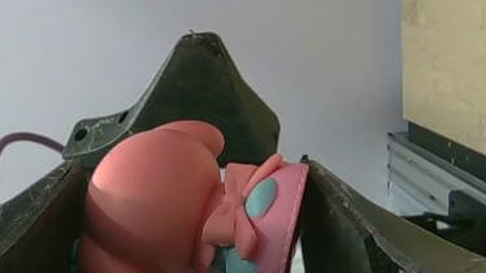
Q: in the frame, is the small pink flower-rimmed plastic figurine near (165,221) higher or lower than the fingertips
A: lower
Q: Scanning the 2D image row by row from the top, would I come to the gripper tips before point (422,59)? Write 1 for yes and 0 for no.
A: 0
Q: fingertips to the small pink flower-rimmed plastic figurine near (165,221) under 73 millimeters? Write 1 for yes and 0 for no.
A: 1
